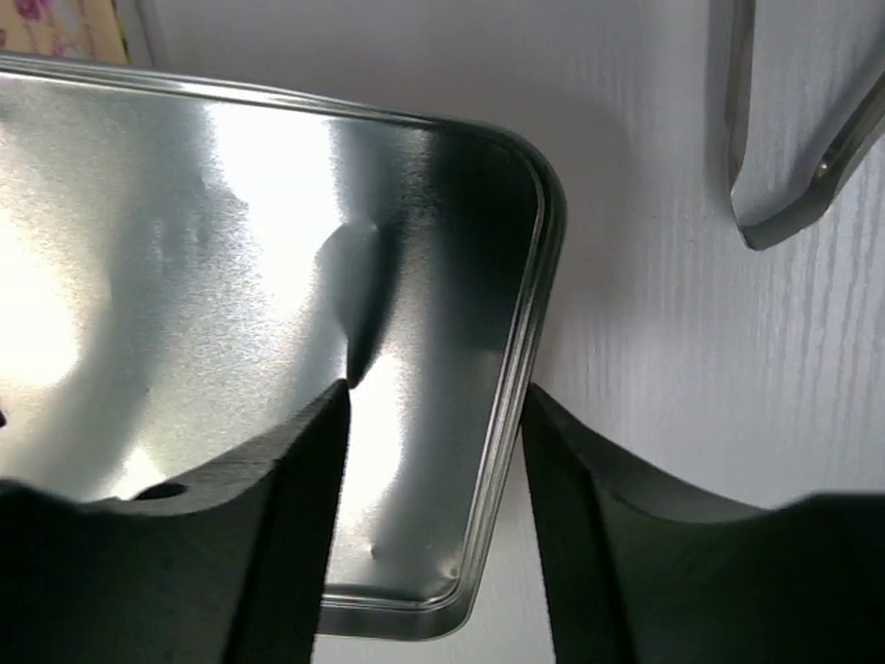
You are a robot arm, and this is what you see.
Query: In a straight line, how far is the tray seen at (223, 248) from the fingertips?
Result: 67 mm
